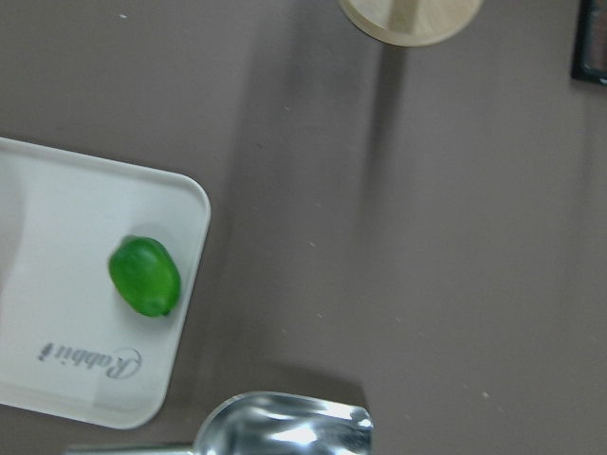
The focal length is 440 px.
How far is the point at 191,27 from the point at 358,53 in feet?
0.53

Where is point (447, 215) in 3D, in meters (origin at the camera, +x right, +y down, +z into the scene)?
(0.130, -0.009, 0.399)

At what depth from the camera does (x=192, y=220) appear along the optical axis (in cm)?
39.2

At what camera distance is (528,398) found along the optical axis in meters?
0.38

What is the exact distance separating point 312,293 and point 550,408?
230 millimetres

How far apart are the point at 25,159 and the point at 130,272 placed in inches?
6.37

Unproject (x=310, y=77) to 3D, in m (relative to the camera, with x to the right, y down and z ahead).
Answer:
(0.006, -0.140, 0.413)

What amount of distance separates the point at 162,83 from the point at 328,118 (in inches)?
6.22

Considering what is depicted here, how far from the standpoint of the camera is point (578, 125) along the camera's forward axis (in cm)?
41.1

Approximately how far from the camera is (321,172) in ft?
1.32

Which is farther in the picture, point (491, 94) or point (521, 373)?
point (491, 94)

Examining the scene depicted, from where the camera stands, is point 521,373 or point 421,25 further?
point 421,25

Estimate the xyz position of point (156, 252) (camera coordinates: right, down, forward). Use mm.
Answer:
(-117, 21, 349)

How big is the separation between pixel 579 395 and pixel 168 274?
1.203 feet

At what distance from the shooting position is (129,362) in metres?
0.38

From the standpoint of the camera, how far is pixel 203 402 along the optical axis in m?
0.38

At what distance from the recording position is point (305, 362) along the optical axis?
1.250 ft

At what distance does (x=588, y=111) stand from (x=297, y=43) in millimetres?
283

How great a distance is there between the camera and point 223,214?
395 mm

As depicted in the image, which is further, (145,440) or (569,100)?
(569,100)

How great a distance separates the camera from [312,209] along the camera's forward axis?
1.304ft
